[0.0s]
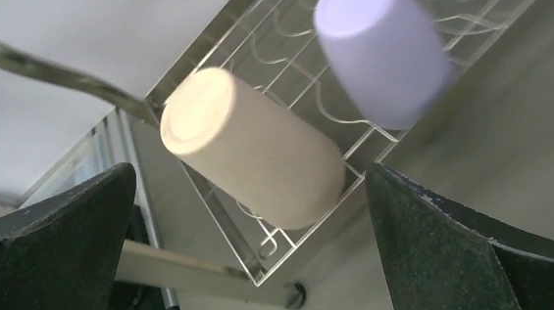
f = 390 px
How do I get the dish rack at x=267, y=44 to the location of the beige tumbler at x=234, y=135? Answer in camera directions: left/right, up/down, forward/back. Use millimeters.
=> left: 24, down: 107 and back: 274
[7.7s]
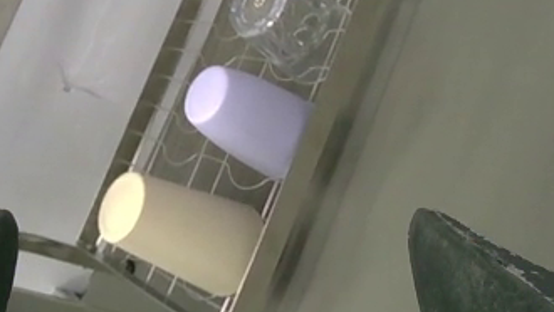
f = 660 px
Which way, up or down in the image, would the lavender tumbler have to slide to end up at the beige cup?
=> down
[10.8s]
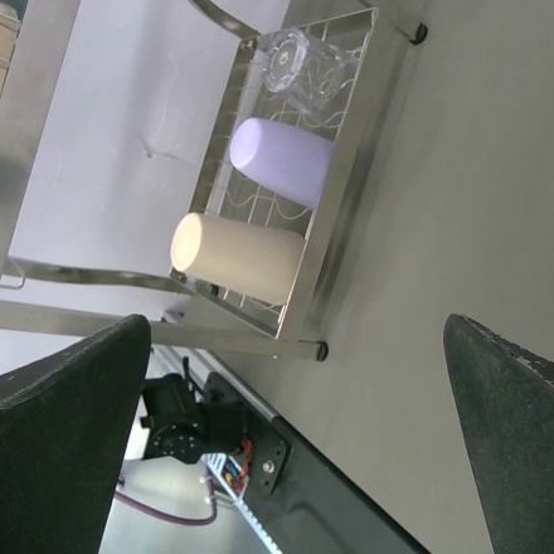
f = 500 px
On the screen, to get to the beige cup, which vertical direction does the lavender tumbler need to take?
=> down
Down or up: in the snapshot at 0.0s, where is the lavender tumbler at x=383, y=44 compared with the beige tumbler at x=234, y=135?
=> up
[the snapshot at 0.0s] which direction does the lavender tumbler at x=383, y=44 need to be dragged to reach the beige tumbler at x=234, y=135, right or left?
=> left
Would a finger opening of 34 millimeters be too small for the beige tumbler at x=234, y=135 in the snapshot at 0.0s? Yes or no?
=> yes
